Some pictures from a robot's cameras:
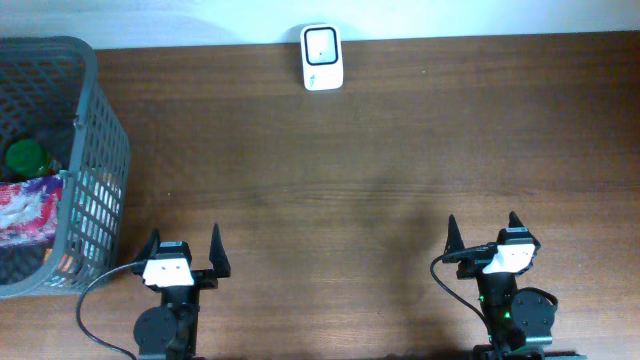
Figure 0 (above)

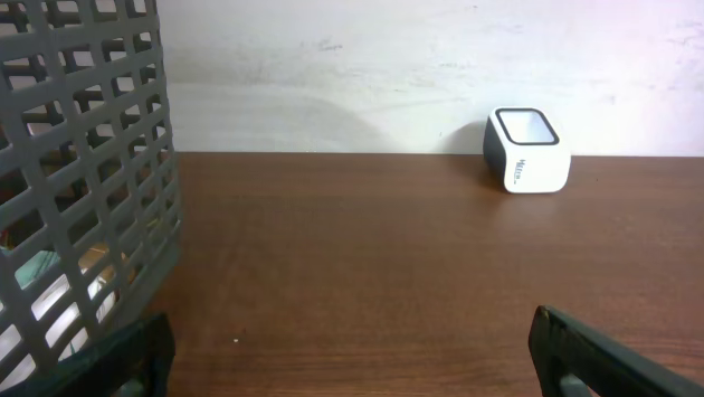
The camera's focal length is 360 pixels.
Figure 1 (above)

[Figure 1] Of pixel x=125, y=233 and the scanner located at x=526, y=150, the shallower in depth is pixel x=125, y=233.
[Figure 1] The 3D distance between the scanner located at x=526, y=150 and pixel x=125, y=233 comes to 18.4 inches.
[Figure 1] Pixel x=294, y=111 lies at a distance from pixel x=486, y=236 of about 14.5 inches.
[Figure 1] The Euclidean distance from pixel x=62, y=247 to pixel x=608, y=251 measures 19.4 inches.
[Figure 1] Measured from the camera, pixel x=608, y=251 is 15.7 inches away.
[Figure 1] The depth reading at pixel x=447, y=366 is 10.8 inches.
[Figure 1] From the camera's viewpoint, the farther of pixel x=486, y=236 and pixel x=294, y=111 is pixel x=294, y=111.
